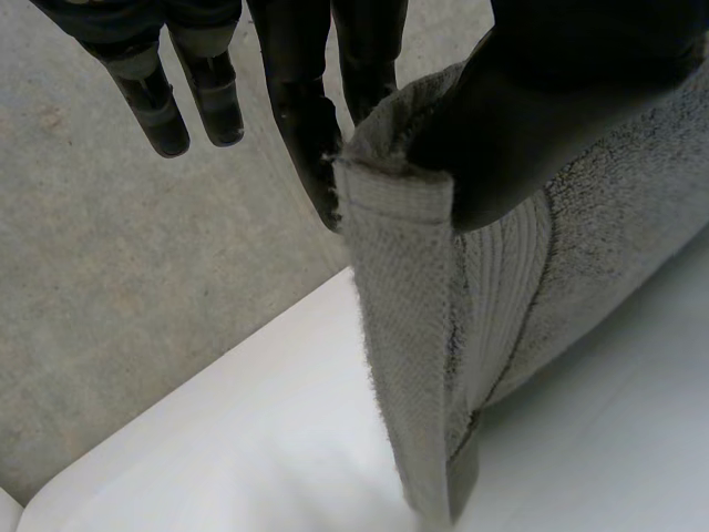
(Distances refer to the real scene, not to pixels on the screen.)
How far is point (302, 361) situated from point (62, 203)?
15.45 inches

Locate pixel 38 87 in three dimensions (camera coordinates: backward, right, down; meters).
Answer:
(-0.564, -0.415, -0.239)

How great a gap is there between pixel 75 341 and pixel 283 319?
298 mm

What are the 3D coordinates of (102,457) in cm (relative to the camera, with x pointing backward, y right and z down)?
(-59.7, -35.0, 26.0)

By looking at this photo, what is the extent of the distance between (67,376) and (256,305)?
0.936ft

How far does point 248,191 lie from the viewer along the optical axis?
0.707 m

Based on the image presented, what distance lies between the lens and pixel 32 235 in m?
0.576

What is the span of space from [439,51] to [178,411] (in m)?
0.799

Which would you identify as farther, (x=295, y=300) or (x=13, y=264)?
(x=295, y=300)

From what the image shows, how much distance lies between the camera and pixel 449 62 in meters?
0.873

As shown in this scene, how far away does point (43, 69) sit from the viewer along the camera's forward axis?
22.25 inches

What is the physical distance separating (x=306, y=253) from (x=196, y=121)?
0.272 metres

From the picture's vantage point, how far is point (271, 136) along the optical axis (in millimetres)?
717

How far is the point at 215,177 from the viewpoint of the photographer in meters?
0.680

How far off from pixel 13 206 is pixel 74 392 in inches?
10.54

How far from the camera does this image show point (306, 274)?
2.521ft

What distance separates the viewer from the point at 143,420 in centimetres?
63.6

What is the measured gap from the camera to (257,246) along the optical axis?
0.722 metres

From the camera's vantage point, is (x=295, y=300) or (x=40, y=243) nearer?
(x=40, y=243)

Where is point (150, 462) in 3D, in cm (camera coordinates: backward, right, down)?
(-53.6, -25.5, 24.0)
